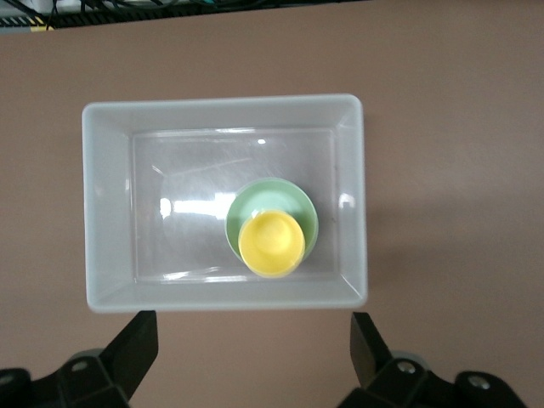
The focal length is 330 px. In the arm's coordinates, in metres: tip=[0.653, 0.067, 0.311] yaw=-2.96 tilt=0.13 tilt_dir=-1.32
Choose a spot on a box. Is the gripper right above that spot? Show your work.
Box: at (225, 105)
Going straight down, the gripper lands at: (268, 267)
Gap right in the image: about -0.047 m
Gap up in the image: about 0.193 m
Image right, in the arm's axes = (cos(yaw), sin(yaw)) = (cos(-2.96), sin(-2.96)) = (-0.984, -0.181)
Image up, in the arm's axes = (-sin(yaw), cos(yaw)) = (0.181, -0.984)
Move = gap right * image right + gap up * image up = -0.047 * (-0.984, -0.181) + 0.193 * (0.181, -0.984) = (0.081, -0.181) m
Target = tip + move = (0.653, 0.067) + (0.081, -0.181) = (0.734, -0.114) m
Distance to move = sqrt(0.081^2 + (-0.181)^2) = 0.198 m
Lined up (within 0.02 m)? 0.198 >= 0.02, so no
